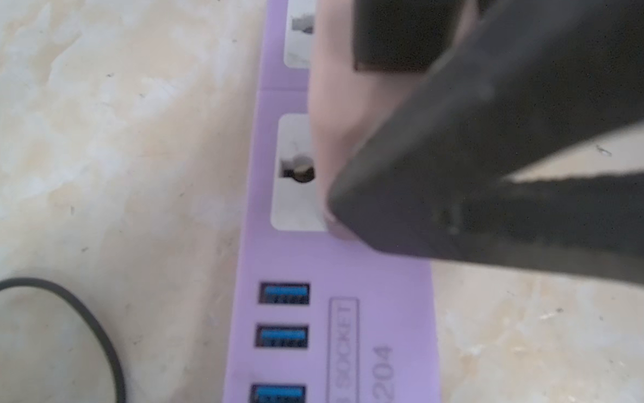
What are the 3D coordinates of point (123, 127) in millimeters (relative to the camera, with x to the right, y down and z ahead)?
(-75, -26, 135)

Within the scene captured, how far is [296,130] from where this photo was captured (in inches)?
3.86

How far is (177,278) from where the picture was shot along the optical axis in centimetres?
11.5

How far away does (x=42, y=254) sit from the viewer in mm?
118

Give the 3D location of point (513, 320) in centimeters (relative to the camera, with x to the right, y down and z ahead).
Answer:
(5.7, 3.3, 11.2)

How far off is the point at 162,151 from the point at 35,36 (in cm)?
8.3

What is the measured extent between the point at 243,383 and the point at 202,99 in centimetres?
10.0

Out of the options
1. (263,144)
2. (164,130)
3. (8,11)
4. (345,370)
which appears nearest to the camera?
(345,370)

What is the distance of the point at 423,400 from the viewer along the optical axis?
76mm

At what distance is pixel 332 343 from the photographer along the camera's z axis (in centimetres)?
7.9

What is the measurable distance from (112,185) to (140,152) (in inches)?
0.58

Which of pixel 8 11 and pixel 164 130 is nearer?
pixel 164 130

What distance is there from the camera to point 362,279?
0.275ft

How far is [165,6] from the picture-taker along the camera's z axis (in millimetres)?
157

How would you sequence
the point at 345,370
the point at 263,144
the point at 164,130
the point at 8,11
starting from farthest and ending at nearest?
the point at 8,11 → the point at 164,130 → the point at 263,144 → the point at 345,370

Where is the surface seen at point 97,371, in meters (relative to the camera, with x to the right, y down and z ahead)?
(-0.066, 0.047, 0.106)

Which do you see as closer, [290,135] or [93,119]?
[290,135]

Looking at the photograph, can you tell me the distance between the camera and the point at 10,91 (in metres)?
0.141

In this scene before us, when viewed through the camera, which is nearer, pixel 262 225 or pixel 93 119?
pixel 262 225

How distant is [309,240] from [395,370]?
0.104ft

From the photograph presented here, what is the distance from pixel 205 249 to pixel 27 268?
5.8cm

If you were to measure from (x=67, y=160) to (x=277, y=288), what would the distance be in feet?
0.331

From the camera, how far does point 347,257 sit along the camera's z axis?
0.281ft
